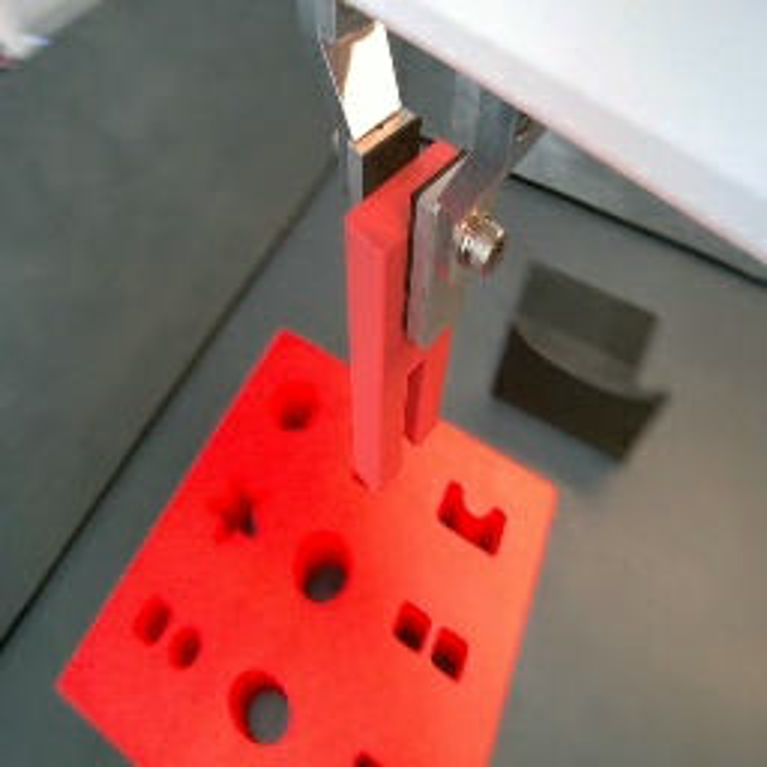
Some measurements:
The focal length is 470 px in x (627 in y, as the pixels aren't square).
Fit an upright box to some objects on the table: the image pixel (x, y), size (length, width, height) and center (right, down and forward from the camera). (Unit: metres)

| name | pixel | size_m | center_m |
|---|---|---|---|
| black curved block | [573, 358] | [0.113, 0.104, 0.063] | [0.168, -0.023, 0.404] |

